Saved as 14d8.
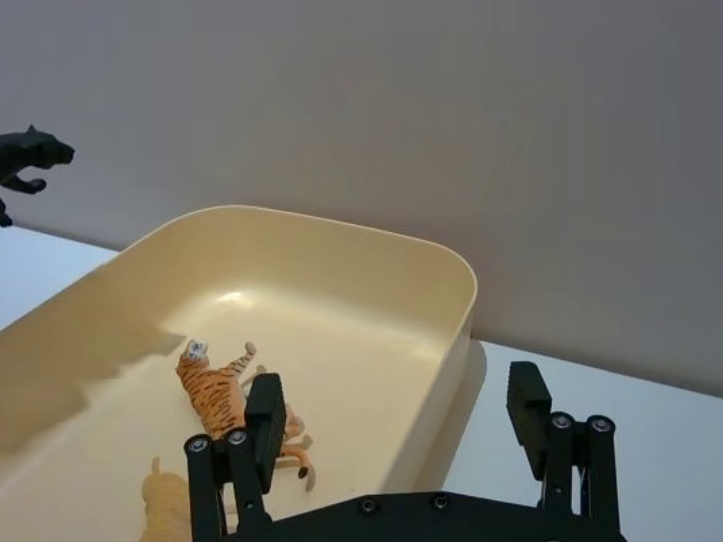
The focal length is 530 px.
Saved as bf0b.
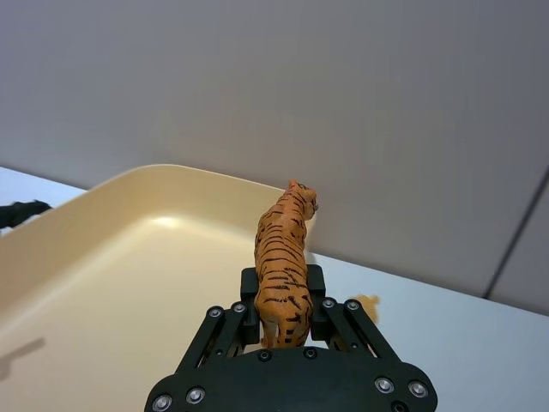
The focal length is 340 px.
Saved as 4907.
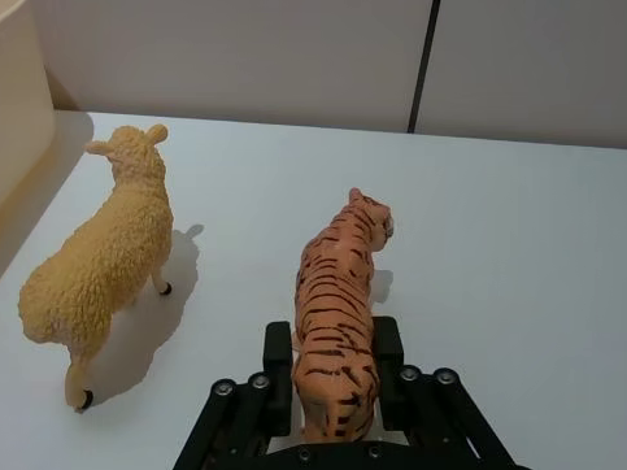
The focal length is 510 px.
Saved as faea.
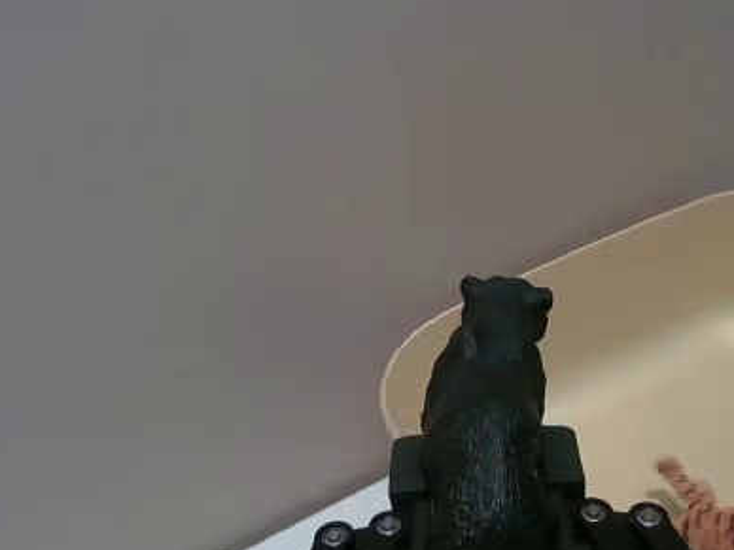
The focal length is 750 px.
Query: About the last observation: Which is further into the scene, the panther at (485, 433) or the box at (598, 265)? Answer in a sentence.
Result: As for the panther at (485, 433) and the box at (598, 265), the farther away is the box.
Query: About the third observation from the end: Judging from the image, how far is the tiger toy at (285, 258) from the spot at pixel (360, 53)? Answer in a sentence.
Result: The 3D distance between the tiger toy at (285, 258) and the spot at pixel (360, 53) comes to 21.1 centimetres.
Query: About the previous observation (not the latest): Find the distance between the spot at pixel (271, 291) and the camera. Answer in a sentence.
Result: Seen from the camera, the spot at pixel (271, 291) lies at a depth of 22.1 centimetres.
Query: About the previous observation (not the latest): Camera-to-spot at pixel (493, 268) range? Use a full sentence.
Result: The distance from the camera to the spot at pixel (493, 268) comes out to 23.9 centimetres.
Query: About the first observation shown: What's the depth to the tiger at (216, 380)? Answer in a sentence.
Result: The range from the camera to the tiger at (216, 380) is 35.0 centimetres.
